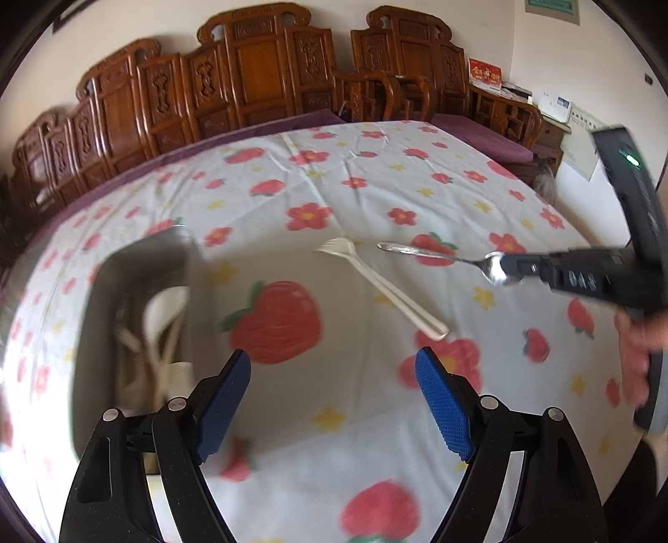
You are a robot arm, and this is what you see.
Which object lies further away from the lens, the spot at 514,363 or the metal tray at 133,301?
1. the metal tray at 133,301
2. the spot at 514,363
1.
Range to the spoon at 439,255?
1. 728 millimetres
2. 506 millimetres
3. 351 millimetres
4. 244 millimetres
4.
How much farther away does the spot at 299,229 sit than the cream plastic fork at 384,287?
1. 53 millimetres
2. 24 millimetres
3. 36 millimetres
1.
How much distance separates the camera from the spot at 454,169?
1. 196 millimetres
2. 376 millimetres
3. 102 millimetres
2.
